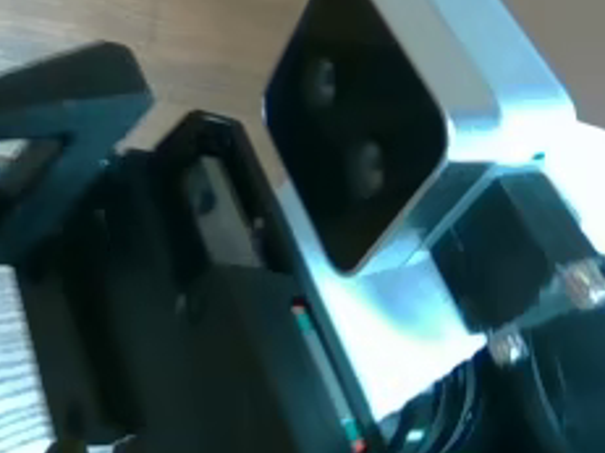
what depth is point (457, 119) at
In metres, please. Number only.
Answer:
0.128
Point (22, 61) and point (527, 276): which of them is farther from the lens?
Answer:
point (22, 61)
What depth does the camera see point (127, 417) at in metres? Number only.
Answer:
0.182
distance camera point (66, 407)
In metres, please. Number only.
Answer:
0.192
